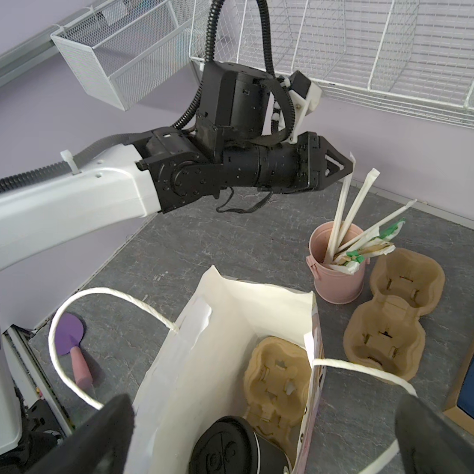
Which of the pink cup and the black lid is closer to the fingertips?
=> black lid
